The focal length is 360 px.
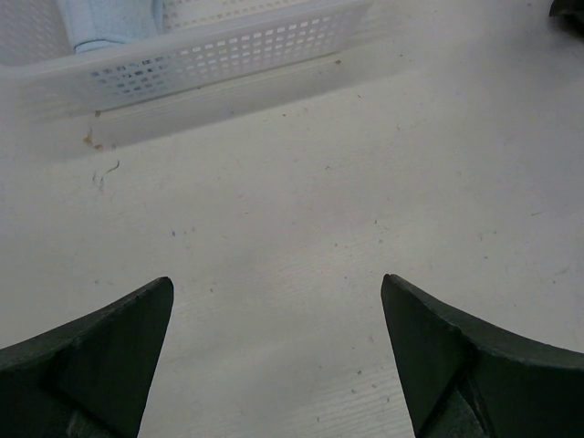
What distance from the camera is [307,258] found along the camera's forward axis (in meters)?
0.324

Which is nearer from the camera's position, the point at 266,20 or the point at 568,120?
the point at 266,20

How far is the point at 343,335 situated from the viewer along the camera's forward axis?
307 millimetres

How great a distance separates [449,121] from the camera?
1.209 ft

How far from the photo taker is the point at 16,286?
0.307m

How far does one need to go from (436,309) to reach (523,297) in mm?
279

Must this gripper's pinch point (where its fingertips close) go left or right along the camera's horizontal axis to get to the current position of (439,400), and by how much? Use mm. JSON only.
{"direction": "right", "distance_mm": 45}

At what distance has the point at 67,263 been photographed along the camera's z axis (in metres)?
0.314

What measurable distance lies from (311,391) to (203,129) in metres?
0.263

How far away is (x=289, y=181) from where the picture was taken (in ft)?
1.126

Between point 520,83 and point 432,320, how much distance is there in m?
0.398

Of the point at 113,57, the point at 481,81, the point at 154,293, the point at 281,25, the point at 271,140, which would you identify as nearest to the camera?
the point at 154,293

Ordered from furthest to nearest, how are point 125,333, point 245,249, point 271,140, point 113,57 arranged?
point 271,140
point 245,249
point 113,57
point 125,333

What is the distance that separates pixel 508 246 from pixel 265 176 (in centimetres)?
24.1

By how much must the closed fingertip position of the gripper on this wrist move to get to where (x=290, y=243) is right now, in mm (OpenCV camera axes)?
(1, -5, 179)

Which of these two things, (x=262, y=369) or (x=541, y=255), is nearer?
(x=262, y=369)

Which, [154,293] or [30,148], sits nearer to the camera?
[154,293]

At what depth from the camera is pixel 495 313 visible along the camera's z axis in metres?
0.317

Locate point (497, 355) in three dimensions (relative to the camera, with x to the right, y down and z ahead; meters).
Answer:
(0.039, 0.026, 0.069)

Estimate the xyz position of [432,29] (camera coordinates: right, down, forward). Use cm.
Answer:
(15.3, -21.9, 40.0)

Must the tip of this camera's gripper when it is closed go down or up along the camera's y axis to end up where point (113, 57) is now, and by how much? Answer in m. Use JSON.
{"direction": "up", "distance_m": 0.144}

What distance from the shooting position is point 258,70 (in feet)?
1.200

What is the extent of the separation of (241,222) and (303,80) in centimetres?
16.6

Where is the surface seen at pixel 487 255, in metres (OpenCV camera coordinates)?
(0.178, 0.032, 0.331)

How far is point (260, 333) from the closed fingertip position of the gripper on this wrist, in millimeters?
173

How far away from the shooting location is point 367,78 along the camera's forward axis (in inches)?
14.92

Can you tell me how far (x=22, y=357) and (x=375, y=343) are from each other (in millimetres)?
276
